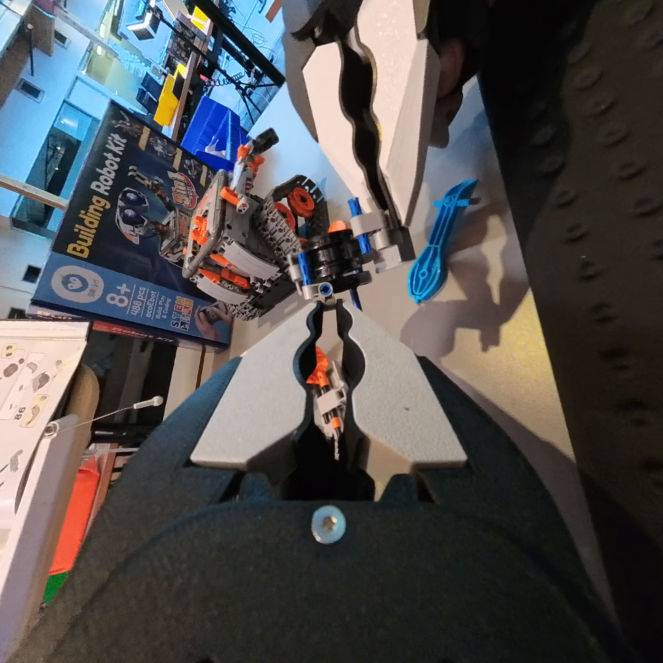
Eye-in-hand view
In the depth comparison of the point at (534,330) and the point at (345,124), the closer one is the point at (345,124).
The depth of the wheel assembly at (333,258) is 143 mm.
Comparing the point at (382,466) with the point at (310,105), the nearer to the camera is the point at (382,466).
Relative to the camera, the point at (263,178) is deeper than the point at (364,303) by 253 mm.
Between the point at (382,466) and the wheel assembly at (333,258), the distance is 104 mm.
Judging by eye, the point at (592,420) is 121 mm from the camera.
The distance separating the point at (263,178) and the point at (310,105) is roughly 415 mm.
